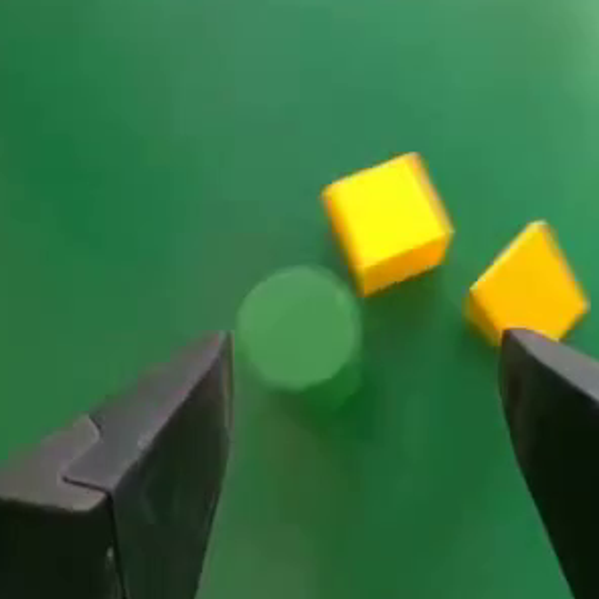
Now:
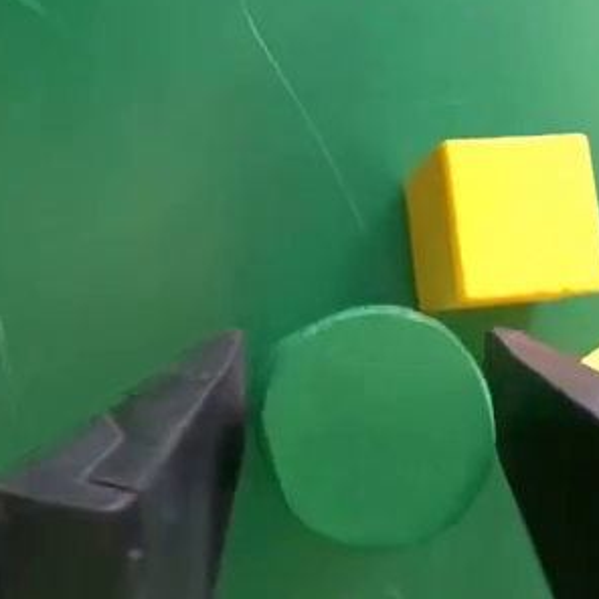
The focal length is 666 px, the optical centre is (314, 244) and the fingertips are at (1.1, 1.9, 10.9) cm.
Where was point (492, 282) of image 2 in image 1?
[379, 251]
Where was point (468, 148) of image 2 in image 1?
[345, 183]
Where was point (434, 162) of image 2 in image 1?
[331, 198]
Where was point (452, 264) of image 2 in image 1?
[352, 248]
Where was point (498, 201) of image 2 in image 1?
[370, 206]
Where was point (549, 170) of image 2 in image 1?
[397, 180]
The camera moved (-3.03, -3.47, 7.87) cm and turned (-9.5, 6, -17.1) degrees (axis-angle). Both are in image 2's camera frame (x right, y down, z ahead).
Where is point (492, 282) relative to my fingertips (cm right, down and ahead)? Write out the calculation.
Same point in image 1: (379, 251)
Lens distortion: small
Without the rotation = (379, 251) rotated by (9.5, -6, 17.1) degrees = (322, 150)
Parallax in x = 322 - 492 = -170 px
Pixels from centre = 322 - 314 = 8 px
Depth = (focal length × move right - pixels from centre × move ahead) / parallax = (666 × (-3.03) - 8 × 7.87) / (-170) = (-2017.98 - 62.96) / (-170) = -2080.94 / (-170) = 12.2 cm
Right of the camera = (x - centre x) × depth / focal length = (492 - 314) × 12.2 / 666 = 3.3 cm
Down from the camera = (y - centre y) × depth / focal length = (282 - 244) × 12.2 / 666 = 0.7 cm
Offset = (right, down, depth) - fingertips = (3.3, 0.7, 12.2) - (1.1, 1.9, 10.9) = (2.2, -1.2, 1.3) cm
Between the fingers? no
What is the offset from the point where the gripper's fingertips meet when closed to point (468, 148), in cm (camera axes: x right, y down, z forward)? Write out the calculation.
Same point in image 1: (345, 183)
Lens distortion: small
Without the rotation = (345, 183) rotated by (9.5, -6, 17.1) degrees = (310, 72)
Parallax in x = 310 - 468 = -158 px
Pixels from centre = 310 - 314 = -4 px
Depth = (focal length × move right - pixels from centre × move ahead) / parallax = (666 × (-3.03) - (-4) × 7.87) / (-158) = (-2017.98 - (-31.48)) / (-158) = -1986.5 / (-158) = 12.6 cm
Right of the camera = (x - centre x) × depth / focal length = (468 - 314) × 12.6 / 666 = 2.9 cm
Down from the camera = (y - centre y) × depth / focal length = (148 - 244) × 12.6 / 666 = -1.8 cm
Offset = (right, down, depth) - fingertips = (2.9, -1.8, 12.6) - (1.1, 1.9, 10.9) = (1.8, -3.7, 1.7) cm
Between the fingers? no
